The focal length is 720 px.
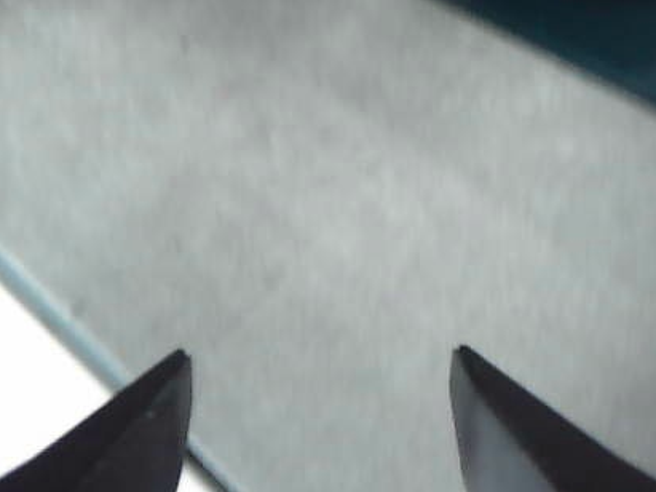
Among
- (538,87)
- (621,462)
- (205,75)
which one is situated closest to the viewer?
(621,462)

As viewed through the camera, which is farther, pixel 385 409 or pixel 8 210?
pixel 8 210

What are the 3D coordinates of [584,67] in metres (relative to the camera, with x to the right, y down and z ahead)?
(0.120, -0.084, 0.336)

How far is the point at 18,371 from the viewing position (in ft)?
1.19

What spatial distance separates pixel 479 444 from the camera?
106 mm

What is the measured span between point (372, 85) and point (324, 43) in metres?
0.04

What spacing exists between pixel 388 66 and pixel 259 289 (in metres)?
0.13

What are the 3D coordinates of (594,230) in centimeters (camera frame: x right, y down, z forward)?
(11.6, -0.7, 31.7)

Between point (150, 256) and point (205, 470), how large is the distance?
0.11m

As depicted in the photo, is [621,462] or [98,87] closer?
[621,462]

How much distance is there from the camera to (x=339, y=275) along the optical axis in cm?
33.8

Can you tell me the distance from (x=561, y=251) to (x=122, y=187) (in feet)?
0.73

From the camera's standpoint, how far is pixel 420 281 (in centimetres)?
32.9

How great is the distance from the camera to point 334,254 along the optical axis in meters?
0.34

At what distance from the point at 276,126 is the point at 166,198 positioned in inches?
2.70

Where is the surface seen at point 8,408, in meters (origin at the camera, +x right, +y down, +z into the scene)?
(-0.156, 0.079, 0.357)

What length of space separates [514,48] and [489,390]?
28.2 cm

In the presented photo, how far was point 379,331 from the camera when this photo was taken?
327 mm

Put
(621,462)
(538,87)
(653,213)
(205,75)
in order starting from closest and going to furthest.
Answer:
1. (621,462)
2. (653,213)
3. (538,87)
4. (205,75)

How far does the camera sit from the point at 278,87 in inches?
14.81

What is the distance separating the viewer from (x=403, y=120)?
0.35 m

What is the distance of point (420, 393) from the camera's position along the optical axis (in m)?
0.32
